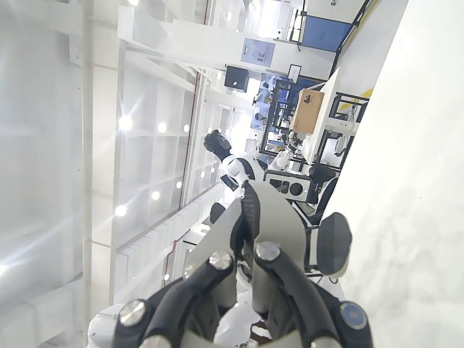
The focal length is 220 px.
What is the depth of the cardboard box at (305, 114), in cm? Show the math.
Actual size ≈ 32.1 cm
Endpoints: (300, 132), (313, 90)
Size in pixels = √((313 − 300)² + (132 − 90)²) = 44 px
Distance from the camera = focal length × actual size ÷ size in pixels = 220 × 32.1 ÷ 44 = 160.5 cm
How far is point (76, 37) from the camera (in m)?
2.98
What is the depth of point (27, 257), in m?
3.19
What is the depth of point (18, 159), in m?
2.78
